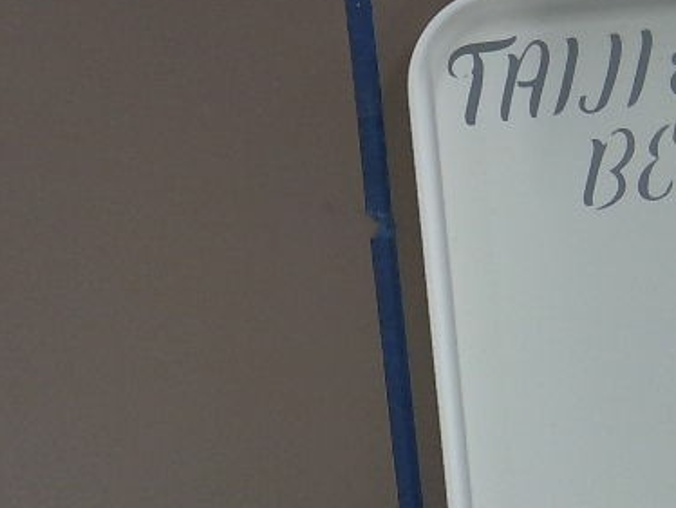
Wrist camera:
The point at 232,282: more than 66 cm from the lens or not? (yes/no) no
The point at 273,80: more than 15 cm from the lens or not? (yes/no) yes
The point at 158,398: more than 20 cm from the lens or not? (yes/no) yes
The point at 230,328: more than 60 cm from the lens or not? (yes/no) no
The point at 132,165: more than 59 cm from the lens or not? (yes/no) no
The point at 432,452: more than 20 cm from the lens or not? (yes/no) yes
